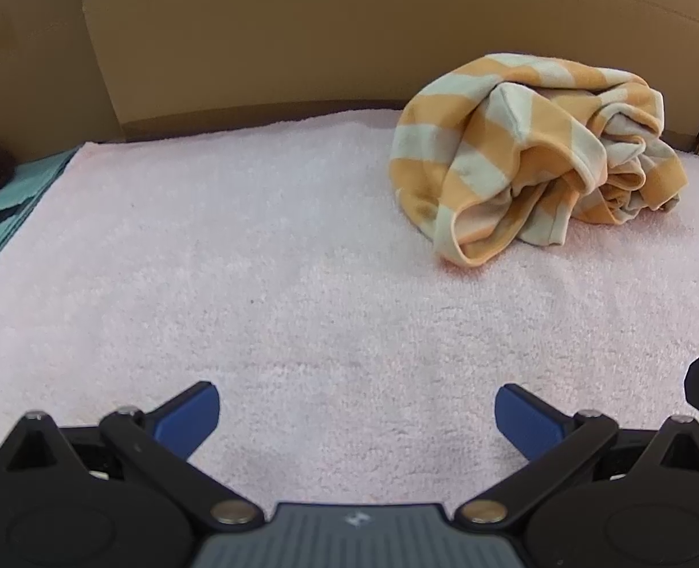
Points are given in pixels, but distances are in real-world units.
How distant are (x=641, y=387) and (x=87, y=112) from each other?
1.914 feet

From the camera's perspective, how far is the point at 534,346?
0.598 ft

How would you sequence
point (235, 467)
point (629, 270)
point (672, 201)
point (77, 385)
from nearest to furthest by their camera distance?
point (235, 467), point (77, 385), point (629, 270), point (672, 201)

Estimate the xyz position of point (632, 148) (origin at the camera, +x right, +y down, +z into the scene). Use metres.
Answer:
(0.177, -0.085, 0.215)

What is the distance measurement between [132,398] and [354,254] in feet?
0.47

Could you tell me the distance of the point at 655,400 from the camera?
15.1 centimetres

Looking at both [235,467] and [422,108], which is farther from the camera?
[422,108]

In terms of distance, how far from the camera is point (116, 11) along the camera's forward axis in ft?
1.01

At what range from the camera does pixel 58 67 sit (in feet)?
1.22

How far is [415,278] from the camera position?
0.731 feet

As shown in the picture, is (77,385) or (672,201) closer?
(77,385)

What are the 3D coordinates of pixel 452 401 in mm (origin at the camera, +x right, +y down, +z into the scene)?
(42, 48, 166)

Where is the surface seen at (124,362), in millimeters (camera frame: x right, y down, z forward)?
(-116, 40, 196)

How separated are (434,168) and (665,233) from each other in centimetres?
17.6

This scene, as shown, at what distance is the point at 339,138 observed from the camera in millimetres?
350

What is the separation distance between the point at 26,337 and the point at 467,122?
1.026ft

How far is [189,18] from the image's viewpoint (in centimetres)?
32.2

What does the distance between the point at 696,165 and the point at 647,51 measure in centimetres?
12.8

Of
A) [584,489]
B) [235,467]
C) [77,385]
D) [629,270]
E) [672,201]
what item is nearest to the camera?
[584,489]

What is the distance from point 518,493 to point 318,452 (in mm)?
103

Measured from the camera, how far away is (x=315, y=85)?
377 millimetres

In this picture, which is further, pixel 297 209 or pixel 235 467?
pixel 297 209

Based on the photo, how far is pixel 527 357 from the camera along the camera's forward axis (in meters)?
0.18
